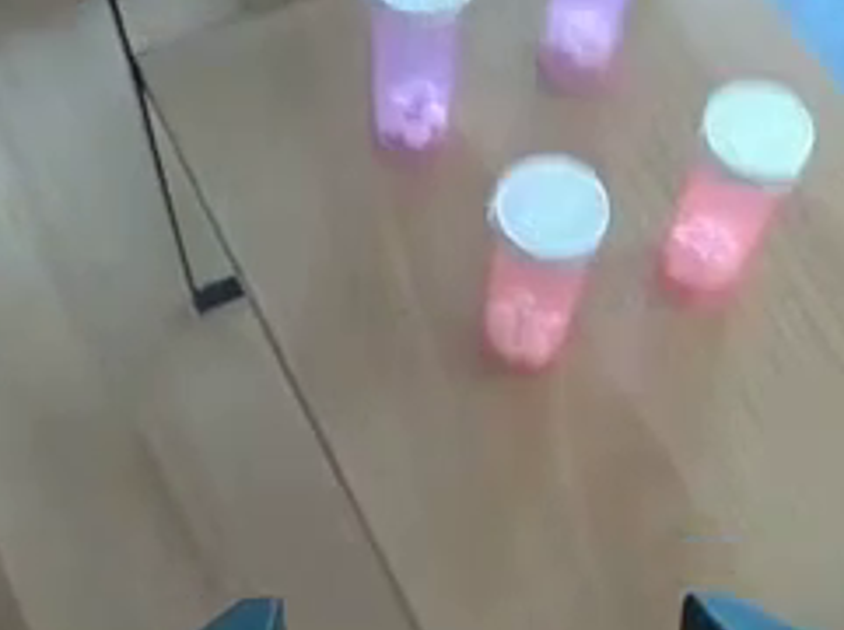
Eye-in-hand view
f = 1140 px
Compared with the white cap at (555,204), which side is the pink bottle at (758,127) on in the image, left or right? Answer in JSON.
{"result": "right"}
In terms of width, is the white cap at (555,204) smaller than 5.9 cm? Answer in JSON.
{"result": true}
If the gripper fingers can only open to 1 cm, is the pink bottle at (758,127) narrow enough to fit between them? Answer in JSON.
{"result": false}
